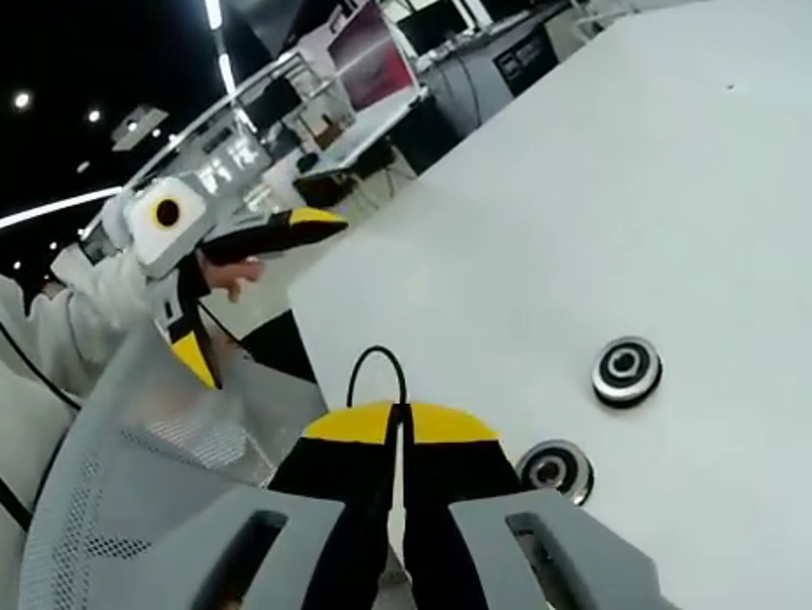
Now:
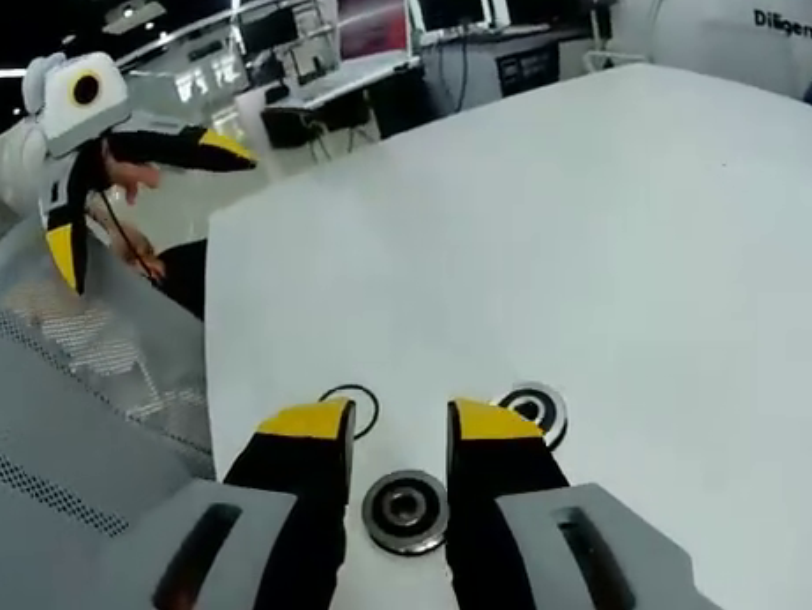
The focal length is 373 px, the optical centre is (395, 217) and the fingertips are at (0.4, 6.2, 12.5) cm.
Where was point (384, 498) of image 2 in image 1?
[531, 469]
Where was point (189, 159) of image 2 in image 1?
[285, 242]
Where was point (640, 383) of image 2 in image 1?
[713, 312]
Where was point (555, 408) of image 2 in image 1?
[648, 355]
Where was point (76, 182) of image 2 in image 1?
[185, 295]
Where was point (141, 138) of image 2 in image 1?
[234, 238]
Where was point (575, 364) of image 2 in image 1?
[657, 310]
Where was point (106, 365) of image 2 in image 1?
[223, 451]
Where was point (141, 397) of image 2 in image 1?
[260, 470]
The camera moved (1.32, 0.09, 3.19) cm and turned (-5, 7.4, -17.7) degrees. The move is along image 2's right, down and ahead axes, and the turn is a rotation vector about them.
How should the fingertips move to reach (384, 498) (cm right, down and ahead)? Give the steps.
In image 1: (531, 469)
Lens distortion: too large to triangulate
Depth ~ 13.6 cm
Right of the camera ~ -0.5 cm
Down from the camera ~ 12.9 cm
Offset = (right, down, depth) - fingertips = (-0.5, 12.9, 13.6) - (0.4, 6.2, 12.5) = (-0.9, 6.7, 1.1) cm
Would closing now pinch that exact spot? no
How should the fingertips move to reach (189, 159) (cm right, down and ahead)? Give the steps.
In image 1: (285, 242)
Lens distortion: too large to triangulate
Depth ~ 25.0 cm
Right of the camera ~ -15.7 cm
Down from the camera ~ -4.4 cm
Offset = (right, down, depth) - fingertips = (-15.7, -4.4, 25.0) - (0.4, 6.2, 12.5) = (-16.1, -10.6, 12.5) cm
Would closing now pinch that exact spot? no
